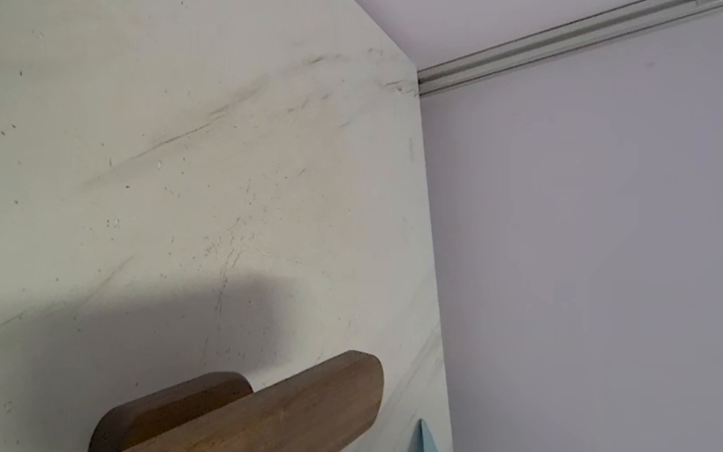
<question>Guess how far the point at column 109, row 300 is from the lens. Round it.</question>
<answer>Its depth is about 12 inches.</answer>
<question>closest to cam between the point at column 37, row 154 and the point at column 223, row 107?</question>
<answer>The nearer one is the point at column 37, row 154.</answer>
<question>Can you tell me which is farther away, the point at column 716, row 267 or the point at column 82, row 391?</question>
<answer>The point at column 716, row 267 is further away.</answer>
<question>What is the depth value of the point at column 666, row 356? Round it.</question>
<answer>It's 31 inches away.</answer>
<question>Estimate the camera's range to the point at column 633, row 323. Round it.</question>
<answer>Approximately 32 inches.</answer>
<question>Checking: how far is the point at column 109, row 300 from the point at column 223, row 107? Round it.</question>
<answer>It's about 7 inches.</answer>
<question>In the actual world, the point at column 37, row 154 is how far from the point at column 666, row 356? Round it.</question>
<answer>Approximately 29 inches.</answer>
